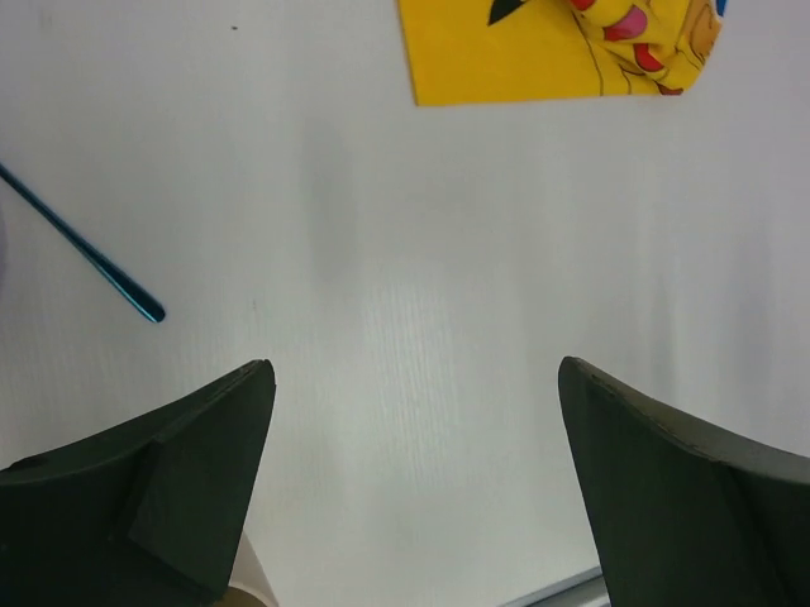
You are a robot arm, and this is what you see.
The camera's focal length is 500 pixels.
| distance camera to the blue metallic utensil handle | 0.295 meters. |
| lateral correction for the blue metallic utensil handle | Left. |
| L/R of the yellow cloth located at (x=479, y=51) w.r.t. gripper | Right. |
